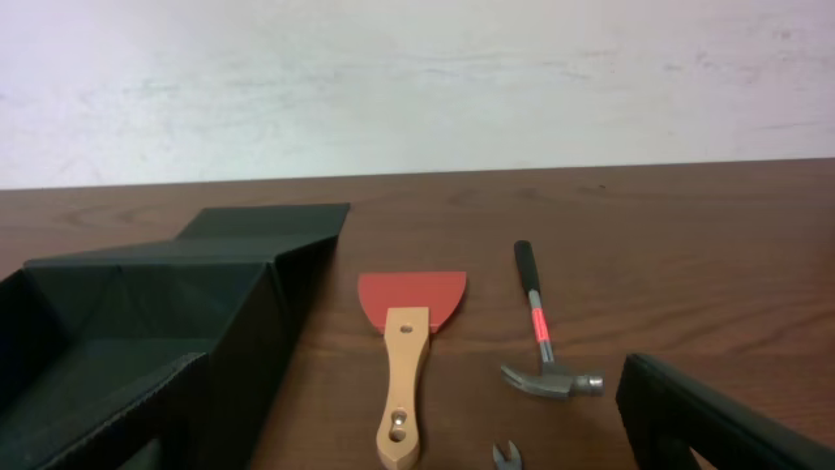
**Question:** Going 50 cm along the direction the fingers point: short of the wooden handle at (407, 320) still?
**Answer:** no

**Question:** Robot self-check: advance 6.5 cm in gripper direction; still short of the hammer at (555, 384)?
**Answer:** yes

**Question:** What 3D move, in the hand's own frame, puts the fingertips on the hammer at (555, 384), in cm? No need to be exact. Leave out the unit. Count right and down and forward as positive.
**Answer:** (+9, +14, +15)

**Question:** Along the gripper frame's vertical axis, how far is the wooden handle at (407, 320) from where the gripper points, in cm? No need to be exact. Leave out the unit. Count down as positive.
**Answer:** +13

